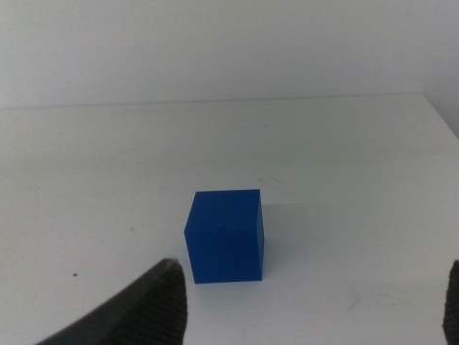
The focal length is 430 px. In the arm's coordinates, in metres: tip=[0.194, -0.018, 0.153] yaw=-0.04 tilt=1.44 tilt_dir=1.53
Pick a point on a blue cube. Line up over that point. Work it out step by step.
Blue cube: at (225, 236)
Spot straight below the gripper: below the picture
Error right in the picture ≈ -0.056 m
Error up in the picture ≈ 0.153 m
Picture right, in the arm's axes = (cos(yaw), sin(yaw)) = (cos(-0.04), sin(-0.04)) = (0.999, -0.040)
Picture up, in the arm's axes = (-sin(yaw), cos(yaw)) = (0.040, 0.999)
Move = error right · picture right + error up · picture up = -0.056 · (0.999, -0.040) + 0.153 · (0.040, 0.999) = (-0.050, 0.155) m
New position = tip + move = (0.194, -0.018) + (-0.050, 0.155) = (0.144, 0.137) m
Length of the move = √((-0.050)² + 0.155²) = 0.163 m
Lined up already (within 0.02 m)? 0.163 ≥ 0.02, so no
